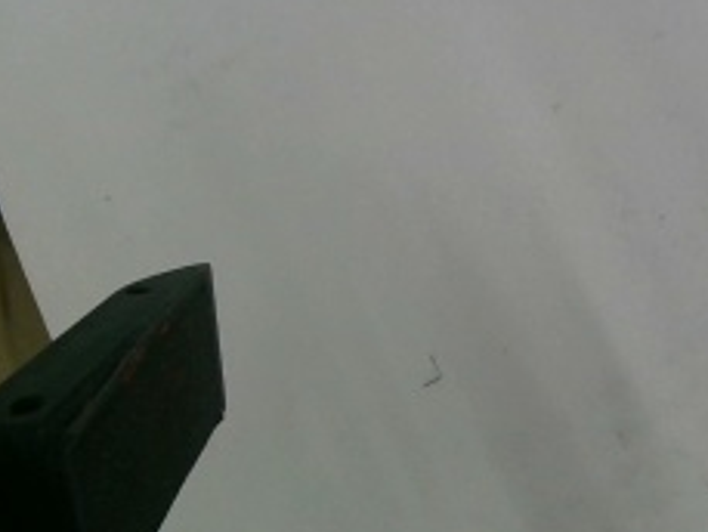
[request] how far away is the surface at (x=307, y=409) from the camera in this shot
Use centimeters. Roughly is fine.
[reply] 20 cm
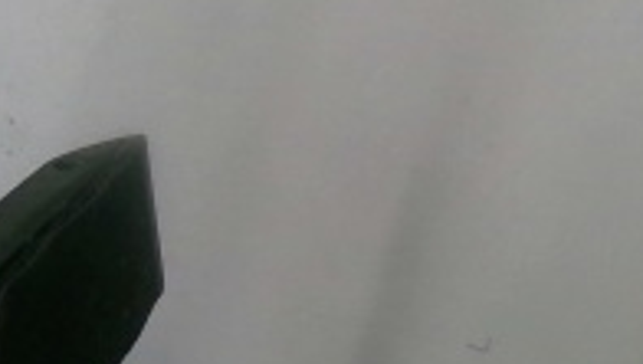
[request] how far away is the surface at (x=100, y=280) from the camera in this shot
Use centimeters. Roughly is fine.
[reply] 8 cm
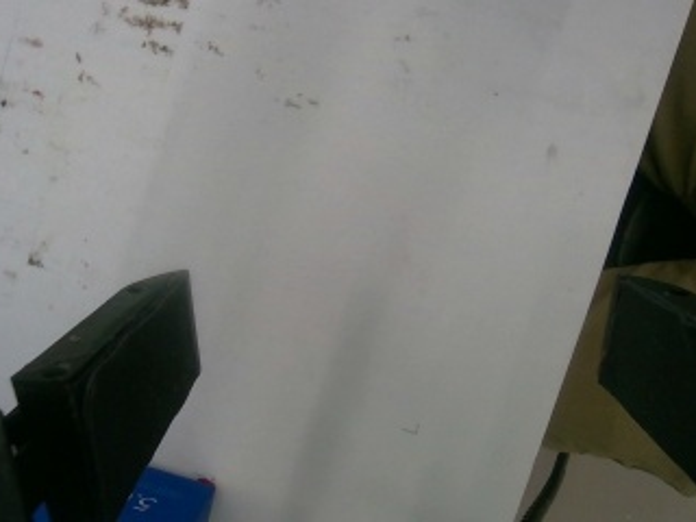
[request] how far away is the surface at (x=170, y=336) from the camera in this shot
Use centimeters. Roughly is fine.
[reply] 8 cm
